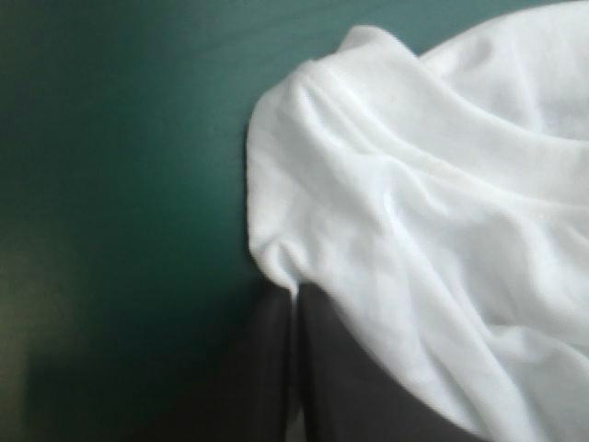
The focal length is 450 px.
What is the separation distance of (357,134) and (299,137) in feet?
0.051

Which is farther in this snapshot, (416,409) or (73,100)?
(73,100)

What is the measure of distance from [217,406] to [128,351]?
0.189 ft

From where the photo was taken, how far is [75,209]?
0.114 m

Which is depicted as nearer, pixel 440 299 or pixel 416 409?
pixel 416 409

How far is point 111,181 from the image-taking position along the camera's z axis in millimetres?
116

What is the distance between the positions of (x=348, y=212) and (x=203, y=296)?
0.044 metres

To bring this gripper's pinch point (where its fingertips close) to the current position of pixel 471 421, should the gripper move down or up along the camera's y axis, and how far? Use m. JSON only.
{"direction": "down", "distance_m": 0.028}

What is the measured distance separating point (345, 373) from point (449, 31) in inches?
4.09

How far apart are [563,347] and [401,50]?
0.298 ft

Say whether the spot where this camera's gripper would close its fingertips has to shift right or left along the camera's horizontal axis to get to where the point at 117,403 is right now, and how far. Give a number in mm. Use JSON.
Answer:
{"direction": "left", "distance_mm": 45}

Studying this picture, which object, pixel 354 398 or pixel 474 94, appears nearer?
pixel 354 398

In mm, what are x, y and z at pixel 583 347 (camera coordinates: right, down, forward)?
(79, 40, 124)

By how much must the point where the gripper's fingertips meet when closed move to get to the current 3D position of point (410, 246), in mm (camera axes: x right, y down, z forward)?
(30, -19, 2)

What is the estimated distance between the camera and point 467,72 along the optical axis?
12.8 cm

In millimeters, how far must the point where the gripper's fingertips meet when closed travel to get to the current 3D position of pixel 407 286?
30

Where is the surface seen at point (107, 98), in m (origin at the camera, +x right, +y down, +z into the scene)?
(-0.046, -0.025, 0.116)

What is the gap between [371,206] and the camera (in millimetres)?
118

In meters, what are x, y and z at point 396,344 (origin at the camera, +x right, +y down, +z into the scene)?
(0.027, 0.038, 0.118)

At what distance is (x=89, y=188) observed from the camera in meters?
0.115

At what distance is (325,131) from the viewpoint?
0.389 feet

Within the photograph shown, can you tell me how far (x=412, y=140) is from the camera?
12.5 centimetres

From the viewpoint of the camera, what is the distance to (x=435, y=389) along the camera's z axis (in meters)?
0.121

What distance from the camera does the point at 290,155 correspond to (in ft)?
0.393
